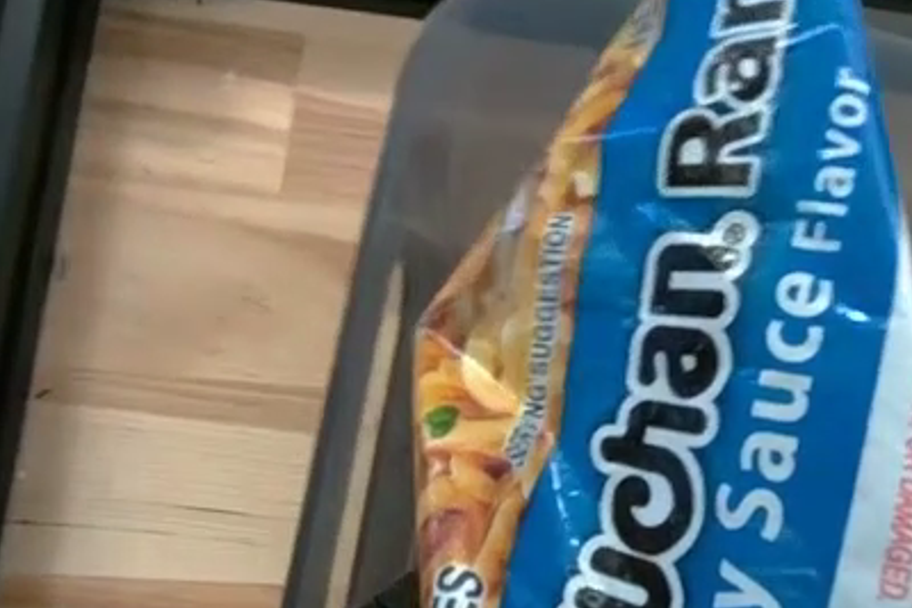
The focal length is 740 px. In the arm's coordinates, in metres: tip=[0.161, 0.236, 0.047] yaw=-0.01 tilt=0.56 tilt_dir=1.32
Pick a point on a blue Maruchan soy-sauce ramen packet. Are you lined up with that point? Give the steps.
Blue Maruchan soy-sauce ramen packet: at (698, 399)
Where the gripper would land: (635, 534)
Error right in the picture ~ -0.007 m, ignoring height (the point only appears right of the landing spot because of the viewpoint)
Error up in the picture ~ 0.010 m
Picture right, in the arm's axes = (cos(yaw), sin(yaw)) = (cos(-0.01), sin(-0.01)) = (1.000, -0.010)
Picture up, in the arm's axes = (-sin(yaw), cos(yaw)) = (0.010, 1.000)
Move = error right * picture right + error up * picture up = -0.007 * (1.000, -0.010) + 0.010 * (0.010, 1.000) = (-0.007, 0.010) m
Target = tip + move = (0.161, 0.236) + (-0.007, 0.010) = (0.154, 0.246) m
Length of the move = sqrt((-0.007)**2 + 0.010**2) = 0.012 m
Lined up (within 0.02 m)? 0.012 < 0.02, so yes
